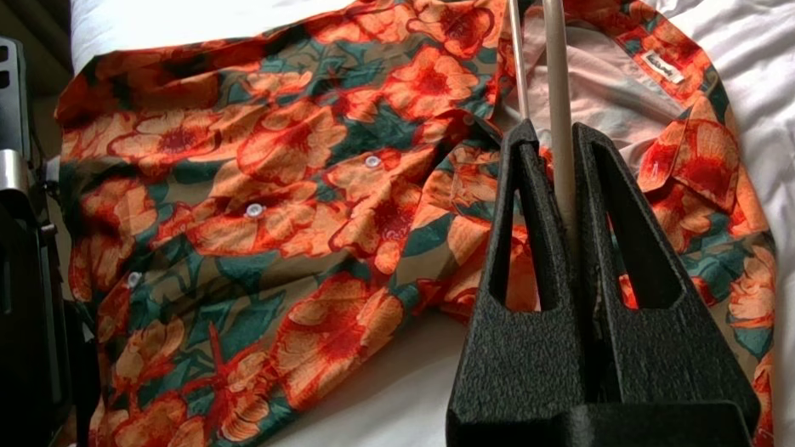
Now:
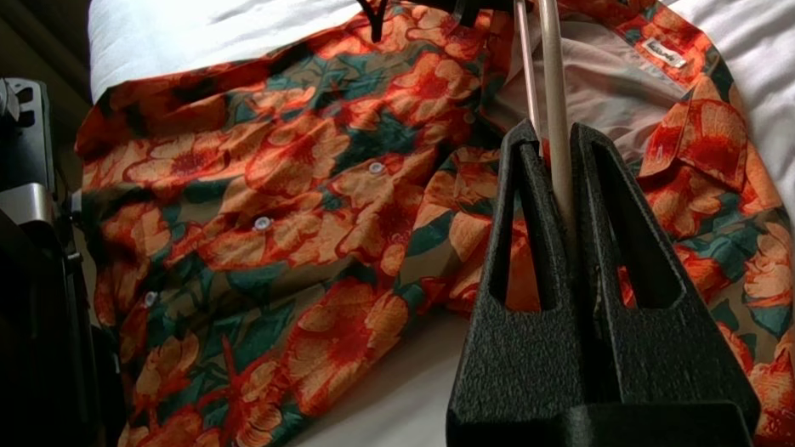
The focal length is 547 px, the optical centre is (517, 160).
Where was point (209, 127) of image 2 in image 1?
[200, 105]
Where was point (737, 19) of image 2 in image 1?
[735, 39]
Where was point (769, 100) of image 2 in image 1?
[760, 124]
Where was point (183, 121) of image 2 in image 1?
[172, 97]
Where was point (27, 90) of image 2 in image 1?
[2, 49]
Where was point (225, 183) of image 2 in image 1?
[217, 165]
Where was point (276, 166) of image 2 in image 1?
[270, 152]
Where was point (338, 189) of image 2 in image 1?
[333, 181]
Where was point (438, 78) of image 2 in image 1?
[437, 74]
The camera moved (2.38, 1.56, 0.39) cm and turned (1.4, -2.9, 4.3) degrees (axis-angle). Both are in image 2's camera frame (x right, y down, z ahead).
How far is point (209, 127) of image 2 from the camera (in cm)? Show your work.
Same point in image 1: (200, 105)
Lens distortion: small
With the camera's turn undone = (200, 105) rotated by (-1.4, 2.9, -4.3) degrees = (234, 142)
Disparity in x = 234 − 209 = 25 px
Pixels from centre = 234 − 517 = -283 px
Depth = (focal length × move right − pixels from centre × move ahead) ÷ disparity = (547 × 2.38 − (-283) × 0.39) ÷ 25 = (1301.86 − (-110.37)) ÷ 25 = 1412.23 ÷ 25 = 56.5 cm
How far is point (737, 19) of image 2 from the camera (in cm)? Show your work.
Same point in image 1: (735, 39)
Lens distortion: small
With the camera's turn undone = (735, 39) rotated by (-1.4, 2.9, -4.3) degrees = (757, 33)
Disparity in x = 757 − 737 = 20 px
Pixels from centre = 757 − 517 = 240 px
Depth = (focal length × move right − pixels from centre × move ahead) ÷ disparity = (547 × 2.38 − 240 × 0.39) ÷ 20 = (1301.86 − 93.6) ÷ 20 = 1208.26 ÷ 20 = 60.4 cm
